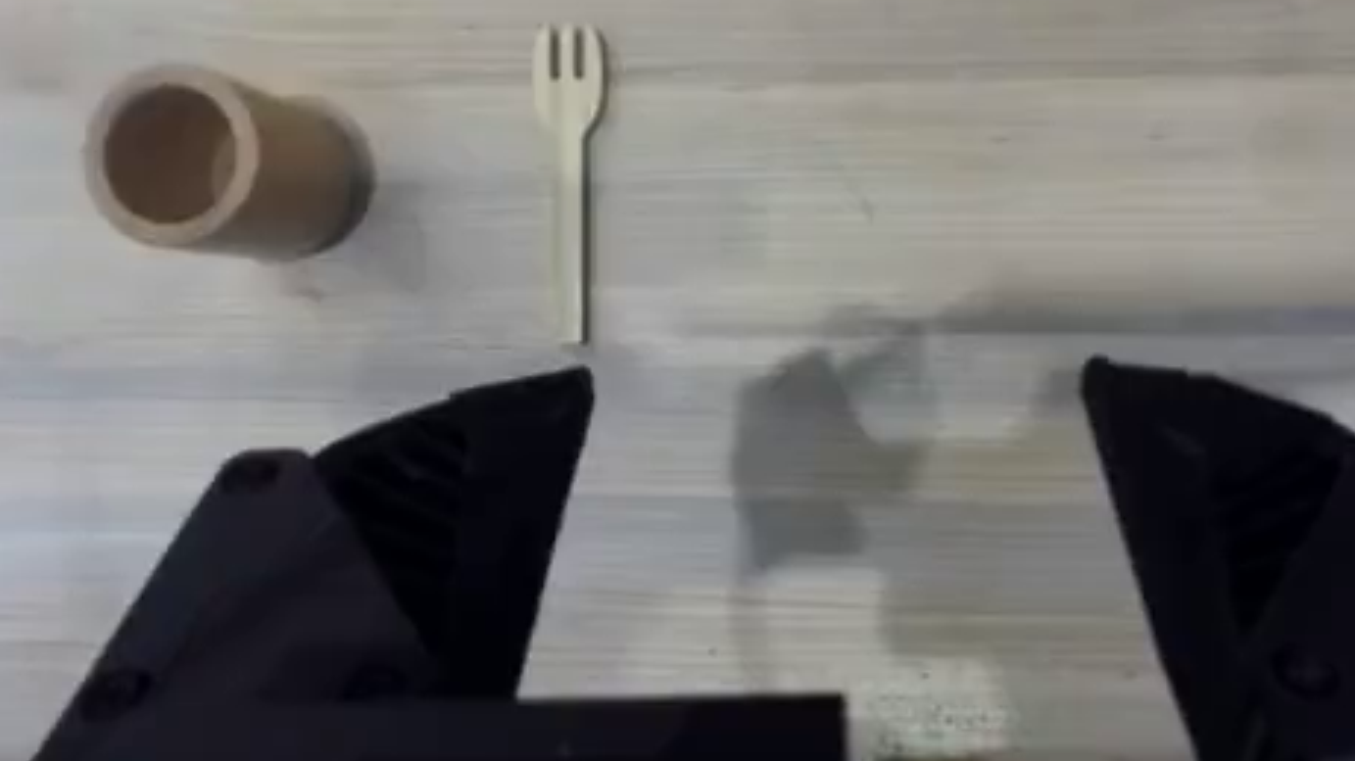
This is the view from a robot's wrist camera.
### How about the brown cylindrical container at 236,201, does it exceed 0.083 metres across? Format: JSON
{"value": false}

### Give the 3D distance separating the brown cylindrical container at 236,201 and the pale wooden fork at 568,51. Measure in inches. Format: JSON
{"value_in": 4.7}

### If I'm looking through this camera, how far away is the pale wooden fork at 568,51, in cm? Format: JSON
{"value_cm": 38.2}

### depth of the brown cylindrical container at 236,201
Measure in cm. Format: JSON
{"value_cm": 33.3}

